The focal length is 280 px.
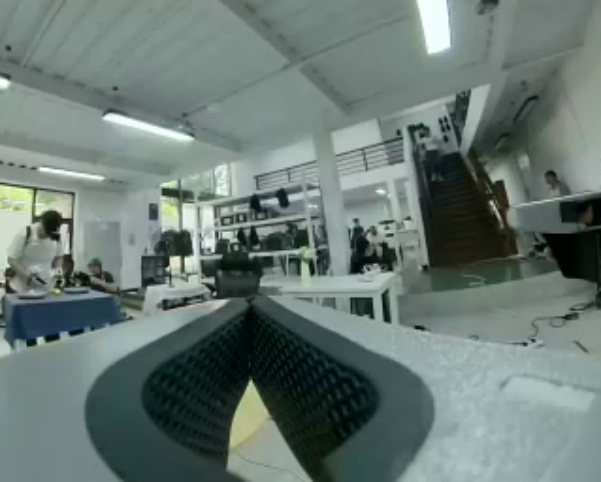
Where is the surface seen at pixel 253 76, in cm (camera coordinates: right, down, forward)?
(-48.2, -177.3, 270.5)

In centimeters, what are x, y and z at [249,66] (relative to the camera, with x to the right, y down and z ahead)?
(-49.2, -177.3, 251.7)

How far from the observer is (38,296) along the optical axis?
5.795 ft

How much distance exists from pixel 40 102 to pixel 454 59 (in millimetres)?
5126

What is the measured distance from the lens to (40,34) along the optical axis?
1.310m

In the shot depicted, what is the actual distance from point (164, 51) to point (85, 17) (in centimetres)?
78.7

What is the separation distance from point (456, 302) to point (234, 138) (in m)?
4.044

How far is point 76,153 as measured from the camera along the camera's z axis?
3688 mm

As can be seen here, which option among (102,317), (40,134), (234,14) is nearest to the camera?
(234,14)

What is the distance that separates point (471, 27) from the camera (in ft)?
7.449

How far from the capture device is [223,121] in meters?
3.765

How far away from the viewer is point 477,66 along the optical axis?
3000 millimetres

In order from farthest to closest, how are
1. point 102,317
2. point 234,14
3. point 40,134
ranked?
point 40,134
point 102,317
point 234,14

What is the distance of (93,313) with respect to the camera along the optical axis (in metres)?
2.029

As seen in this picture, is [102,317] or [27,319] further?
[102,317]

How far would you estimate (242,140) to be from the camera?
15.144 feet

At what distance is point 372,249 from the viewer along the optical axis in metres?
3.462

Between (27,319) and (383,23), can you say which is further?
(383,23)

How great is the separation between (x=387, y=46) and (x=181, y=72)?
86.56 inches

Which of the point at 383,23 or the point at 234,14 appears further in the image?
the point at 383,23

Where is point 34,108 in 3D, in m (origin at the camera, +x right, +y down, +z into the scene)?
(-3.222, -1.402, 2.294)

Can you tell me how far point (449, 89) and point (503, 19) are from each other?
1.232m

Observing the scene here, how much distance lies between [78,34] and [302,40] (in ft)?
6.741
